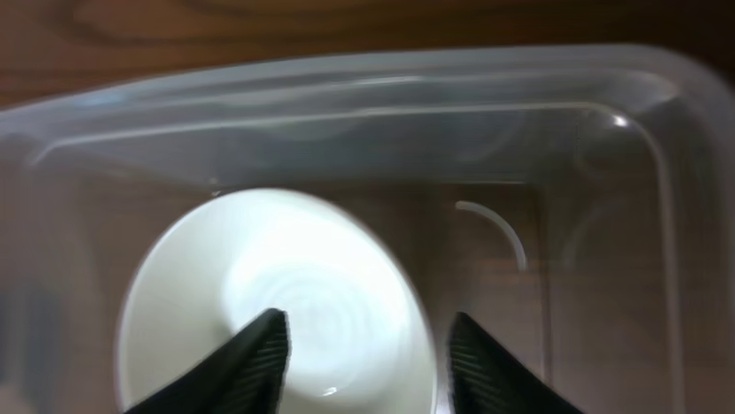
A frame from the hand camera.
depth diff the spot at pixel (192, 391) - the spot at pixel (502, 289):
-9.9 centimetres.
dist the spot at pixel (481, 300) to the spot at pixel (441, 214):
4.1 centimetres.
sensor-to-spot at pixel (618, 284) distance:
14.9 centimetres.
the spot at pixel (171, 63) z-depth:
21.3 centimetres.
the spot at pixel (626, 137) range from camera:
15.1 centimetres.
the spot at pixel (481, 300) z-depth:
16.2 centimetres.
